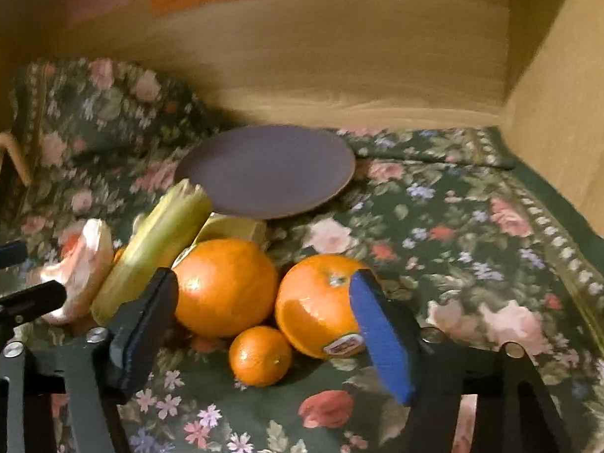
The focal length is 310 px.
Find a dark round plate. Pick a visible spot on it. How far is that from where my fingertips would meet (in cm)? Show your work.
Where the fingertips would meet: pixel (264, 283), depth ≈ 12.9 cm
Dark round plate: pixel (255, 171), depth ≈ 33.6 cm
Ahead = object depth - fingertip depth = 33.6 - 12.9 = 20.7 cm
Right of the fingertips ≈ -0.8 cm
Down from the fingertips ≈ -6.7 cm
Total distance = √(ahead² + right² + down²) = √(20.7² + (-0.8)² + (-6.7)²) = 21.8 cm
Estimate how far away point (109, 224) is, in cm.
29.4
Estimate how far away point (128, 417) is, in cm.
12.8
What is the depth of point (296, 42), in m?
0.371
